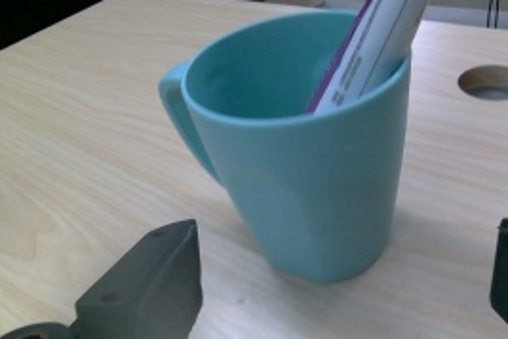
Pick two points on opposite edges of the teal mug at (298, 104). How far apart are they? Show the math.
Real size ≈ 11.7 cm
Edge pixels: (245, 27), (389, 236)
Size in the image = √((389 - 245)² + (236 - 27)²) = 254 px
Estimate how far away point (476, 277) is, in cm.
19.6
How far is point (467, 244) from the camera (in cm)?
20.9
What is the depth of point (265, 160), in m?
0.140
